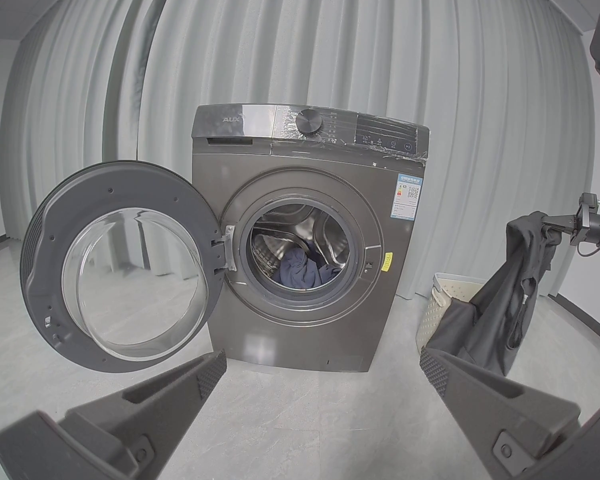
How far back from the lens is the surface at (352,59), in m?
about 0.833m
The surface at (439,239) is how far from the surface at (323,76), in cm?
about 109.9cm
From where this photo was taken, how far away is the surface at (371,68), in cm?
about 79.4cm
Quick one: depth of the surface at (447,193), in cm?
about 100.1cm
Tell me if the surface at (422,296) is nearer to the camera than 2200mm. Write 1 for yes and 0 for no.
1
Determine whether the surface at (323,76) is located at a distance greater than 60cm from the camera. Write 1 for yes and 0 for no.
1
